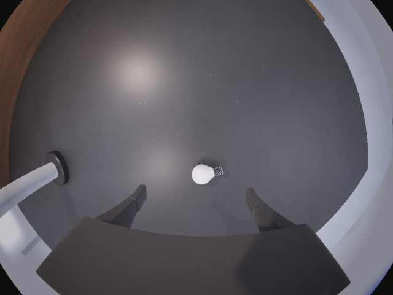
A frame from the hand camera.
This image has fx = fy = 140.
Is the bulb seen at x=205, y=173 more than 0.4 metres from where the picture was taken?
nope
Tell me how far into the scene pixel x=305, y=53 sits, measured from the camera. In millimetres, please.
178 millimetres
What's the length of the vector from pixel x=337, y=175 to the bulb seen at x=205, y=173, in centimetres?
37.2 centimetres
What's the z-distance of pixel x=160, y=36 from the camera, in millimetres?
178 millimetres
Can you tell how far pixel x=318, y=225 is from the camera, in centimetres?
28.5 centimetres
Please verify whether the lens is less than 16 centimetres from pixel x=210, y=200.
nope
